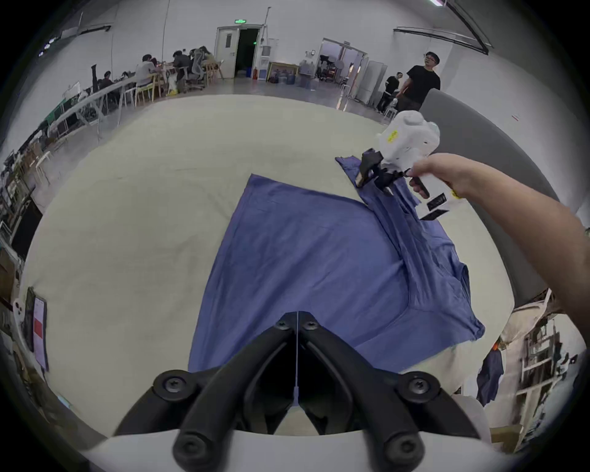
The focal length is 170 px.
- pixel (297, 101) depth value: 882 mm
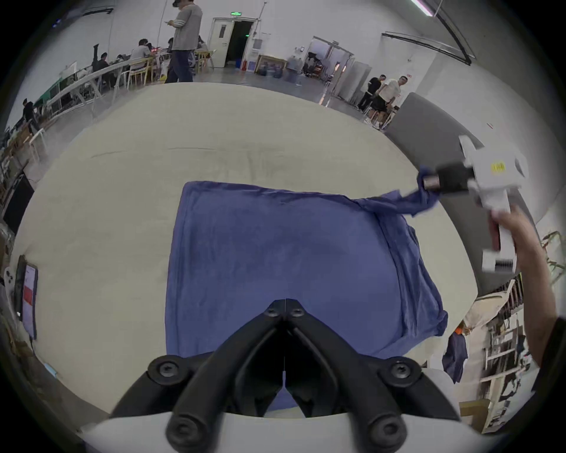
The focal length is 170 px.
- pixel (346, 195) depth value: 416 mm
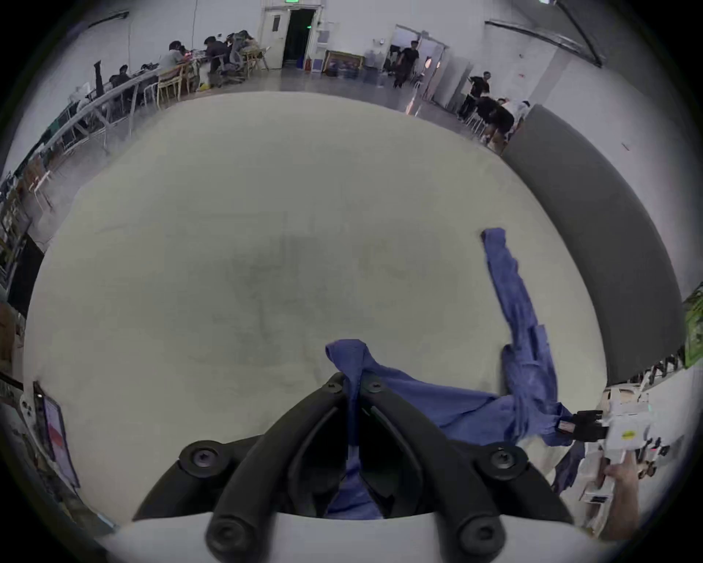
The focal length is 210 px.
- pixel (484, 384) depth value: 256 mm
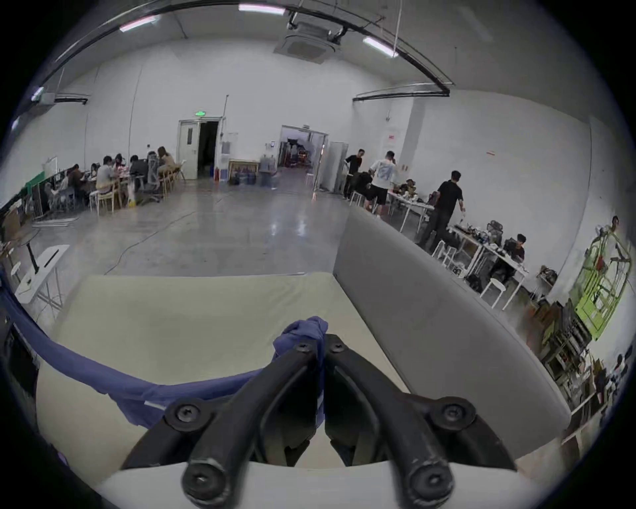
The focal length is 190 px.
- pixel (417, 248) depth value: 681 mm
